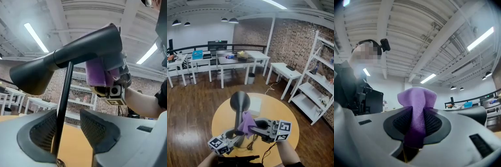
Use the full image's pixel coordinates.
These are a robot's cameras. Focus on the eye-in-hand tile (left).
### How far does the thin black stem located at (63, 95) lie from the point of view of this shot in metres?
Depth: 0.11 metres.

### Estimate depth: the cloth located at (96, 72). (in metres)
Somewhere near 0.13 metres.

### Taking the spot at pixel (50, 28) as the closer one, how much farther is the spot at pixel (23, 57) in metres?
By about 1.09 metres.

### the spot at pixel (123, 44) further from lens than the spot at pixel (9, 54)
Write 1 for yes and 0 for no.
0

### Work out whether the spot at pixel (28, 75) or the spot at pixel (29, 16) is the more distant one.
It would be the spot at pixel (29, 16).

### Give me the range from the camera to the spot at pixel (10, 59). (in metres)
About 2.71 metres.

